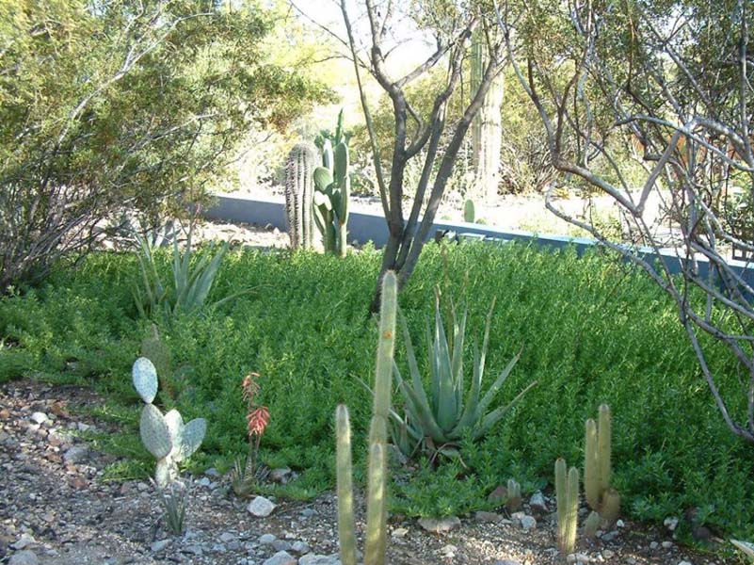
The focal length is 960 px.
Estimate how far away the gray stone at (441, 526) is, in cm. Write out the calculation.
Edge pixels: (417, 525), (460, 523)
Real span ≈ 14.5 cm
Span in the image = √((460 - 417)² + (525 - 523)²) = 43 px
Distance from the camera = focal length · real span / span in the image = 960 · 14.5 / 43 = 323.7 cm
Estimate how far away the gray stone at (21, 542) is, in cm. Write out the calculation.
Edge pixels: (11, 546), (33, 536)
Real span ≈ 7.4 cm
Span in the image = √((33 - 11)² + (546 - 536)²) = 24 px
Distance from the camera = focal length · real span / span in the image = 960 · 7.4 / 24 = 296.0 cm
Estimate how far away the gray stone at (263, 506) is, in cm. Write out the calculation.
Edge pixels: (250, 500), (271, 514)
Real span ≈ 8.5 cm
Span in the image = √((271 - 250)² + (514 - 500)²) = 25 px
Distance from the camera = focal length · real span / span in the image = 960 · 8.5 / 25 = 326.4 cm
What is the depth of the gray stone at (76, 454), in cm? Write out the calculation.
Edge pixels: (63, 454), (89, 454)
Real span ≈ 10.2 cm
Span in the image = 89 - 63 = 26 px
Distance from the camera = focal length · real span / span in the image = 960 · 10.2 / 26 = 376.6 cm
